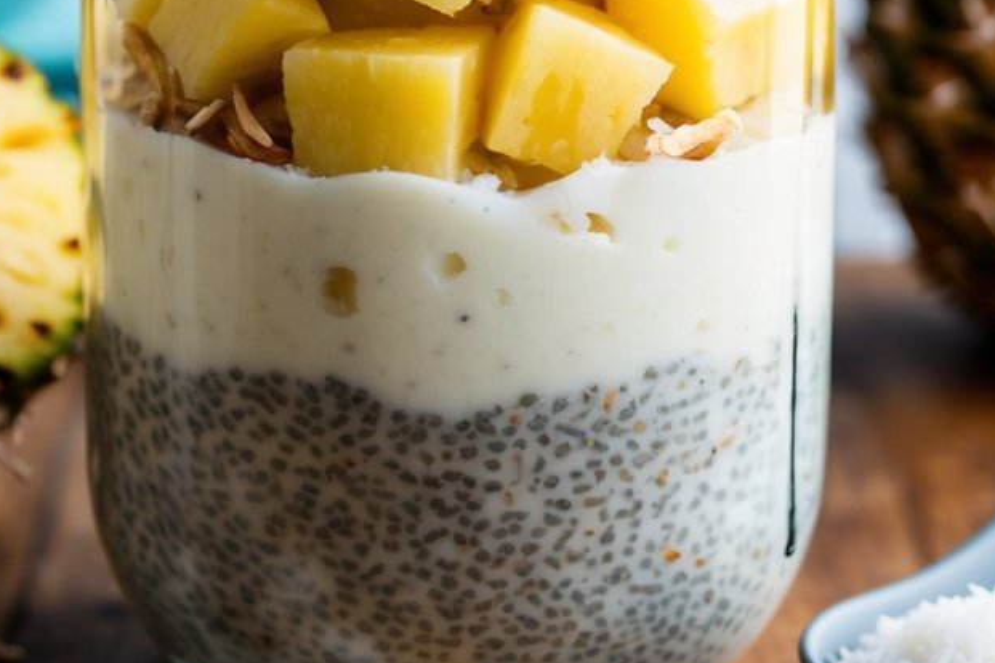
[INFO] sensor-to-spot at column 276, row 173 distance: 39.3cm
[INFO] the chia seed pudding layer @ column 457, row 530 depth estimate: 40.1cm
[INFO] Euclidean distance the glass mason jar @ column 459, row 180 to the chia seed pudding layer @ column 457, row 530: 4.2cm
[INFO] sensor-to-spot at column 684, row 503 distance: 41.0cm
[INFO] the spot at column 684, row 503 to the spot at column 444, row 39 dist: 6.7cm
